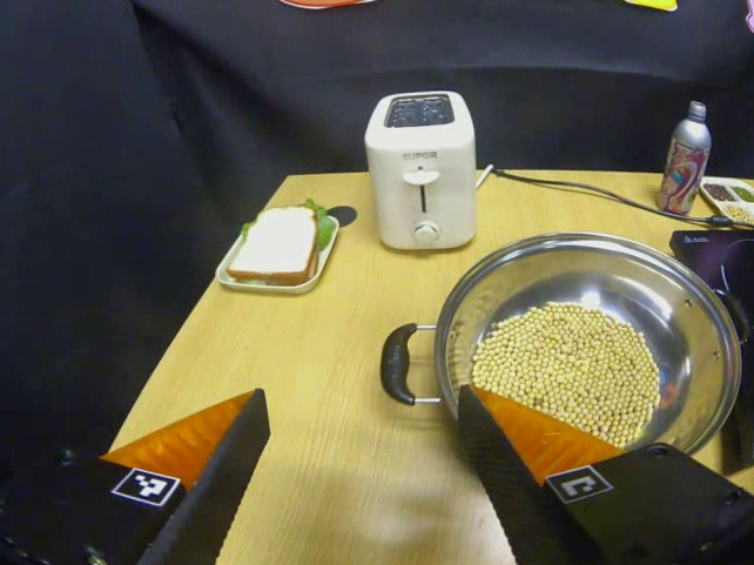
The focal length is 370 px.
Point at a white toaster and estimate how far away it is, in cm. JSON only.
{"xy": [421, 130], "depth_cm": 39.5}
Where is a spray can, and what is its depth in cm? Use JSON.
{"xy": [677, 201], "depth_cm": 40.8}
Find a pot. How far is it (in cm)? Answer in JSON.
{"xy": [603, 271], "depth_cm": 31.6}
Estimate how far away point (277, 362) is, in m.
0.352
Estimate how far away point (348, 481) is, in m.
0.242
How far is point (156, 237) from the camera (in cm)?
67.9
